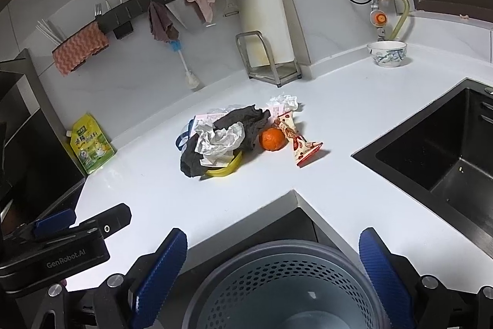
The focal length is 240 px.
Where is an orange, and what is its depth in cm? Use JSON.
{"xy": [272, 139], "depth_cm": 38.0}
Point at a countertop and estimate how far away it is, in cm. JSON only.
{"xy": [148, 180], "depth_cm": 44.8}
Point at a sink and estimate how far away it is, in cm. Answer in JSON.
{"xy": [465, 161], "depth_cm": 46.8}
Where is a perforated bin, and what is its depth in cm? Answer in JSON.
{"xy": [284, 327], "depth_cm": 43.4}
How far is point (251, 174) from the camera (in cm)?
36.0
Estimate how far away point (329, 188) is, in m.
0.29
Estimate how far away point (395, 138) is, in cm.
32.5
